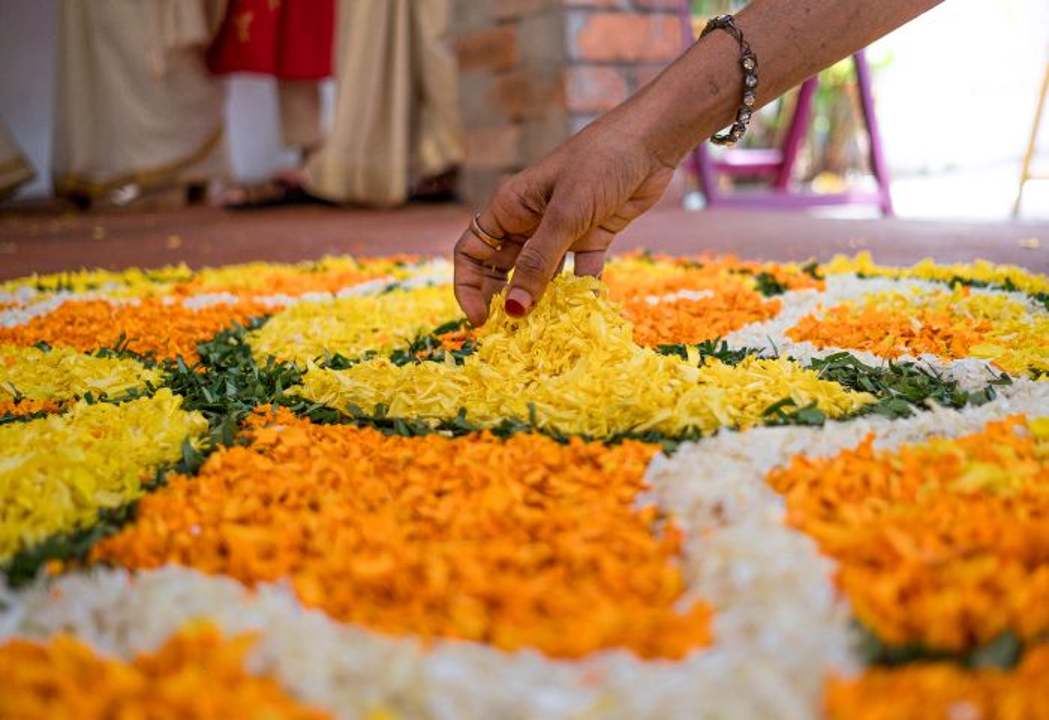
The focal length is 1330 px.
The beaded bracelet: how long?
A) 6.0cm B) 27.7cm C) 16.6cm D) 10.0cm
A
